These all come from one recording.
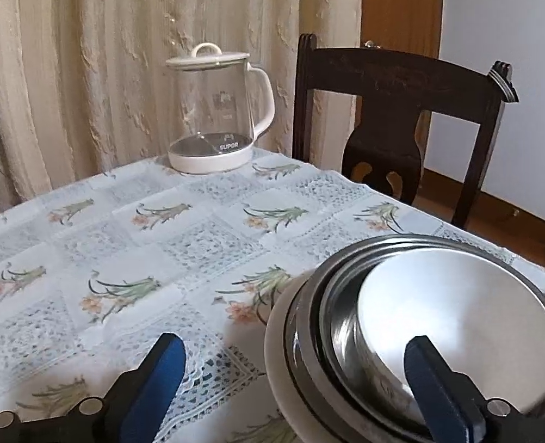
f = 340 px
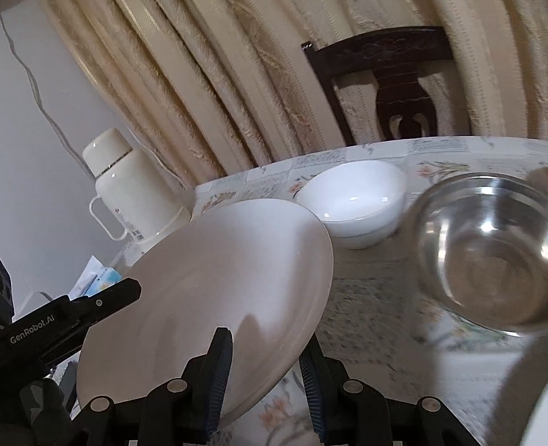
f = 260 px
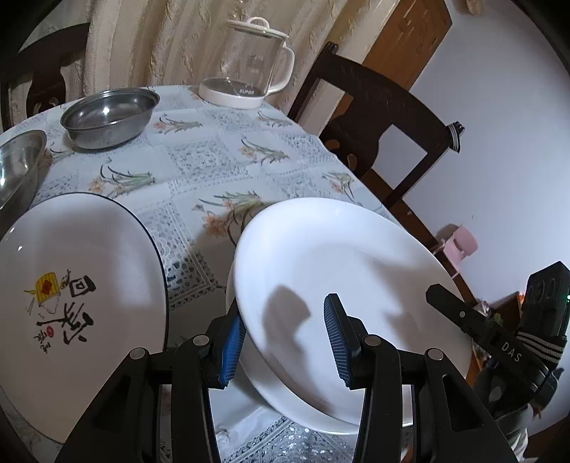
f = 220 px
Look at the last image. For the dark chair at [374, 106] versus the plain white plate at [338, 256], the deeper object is the dark chair.
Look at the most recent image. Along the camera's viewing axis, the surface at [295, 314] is 0.134 metres out.
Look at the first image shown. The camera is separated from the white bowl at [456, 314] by 0.172 metres.
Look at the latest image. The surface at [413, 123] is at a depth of 0.380 metres.
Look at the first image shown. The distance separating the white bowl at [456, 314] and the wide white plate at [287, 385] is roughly 0.107 metres.
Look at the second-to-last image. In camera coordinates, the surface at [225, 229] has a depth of 0.202 metres.
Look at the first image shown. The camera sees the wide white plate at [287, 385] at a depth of 0.158 metres.
